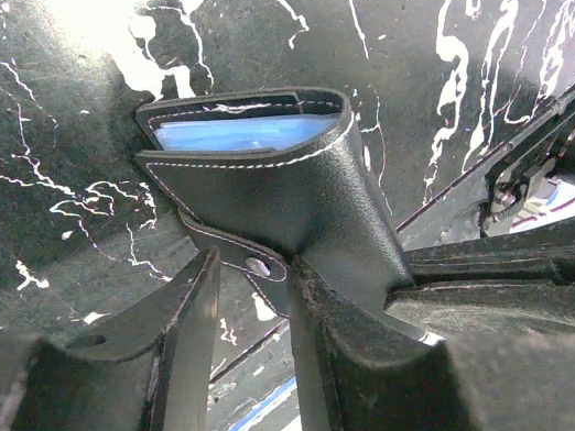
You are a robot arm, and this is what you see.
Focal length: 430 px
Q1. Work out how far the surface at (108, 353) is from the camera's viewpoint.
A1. The distance from the camera to the surface at (108, 353) is 0.063 meters.

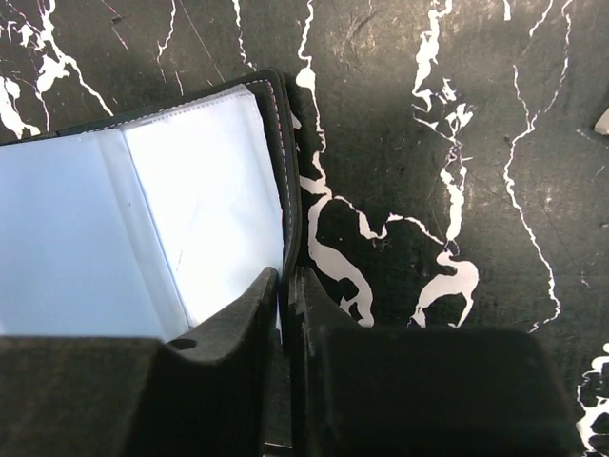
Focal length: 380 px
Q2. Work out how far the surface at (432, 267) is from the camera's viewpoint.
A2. The distance from the camera to the surface at (432, 267) is 0.141 meters.

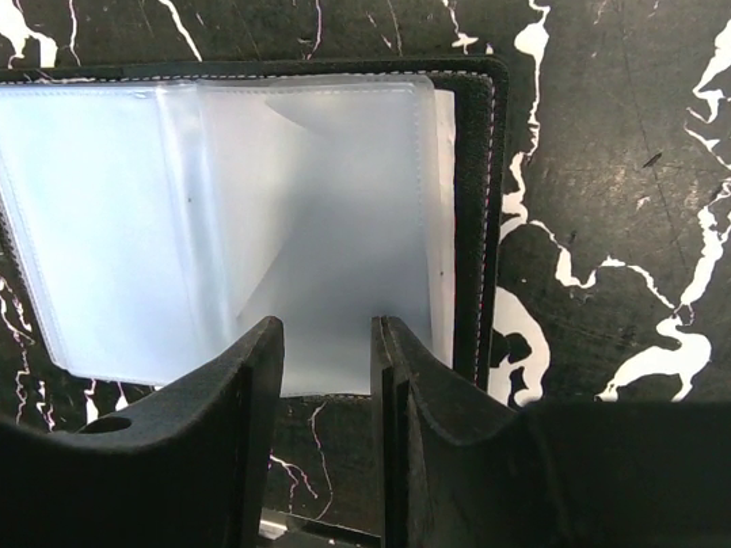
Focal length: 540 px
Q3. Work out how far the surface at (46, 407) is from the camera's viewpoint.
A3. The distance from the camera to the surface at (46, 407) is 0.216 meters.

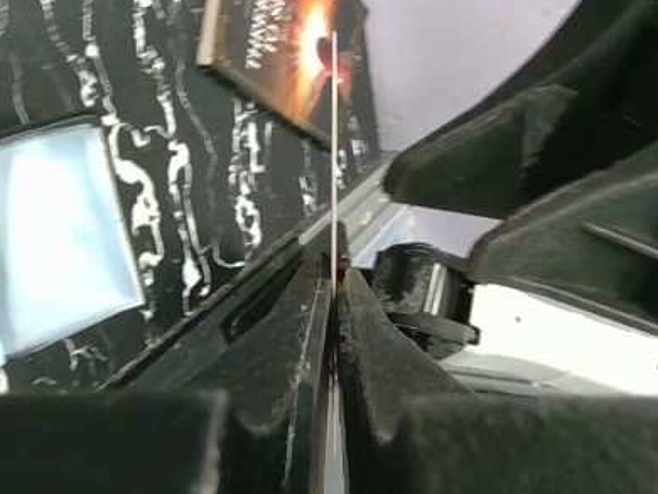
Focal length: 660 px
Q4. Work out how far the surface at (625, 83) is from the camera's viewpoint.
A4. The distance from the camera to the surface at (625, 83) is 0.226 meters.

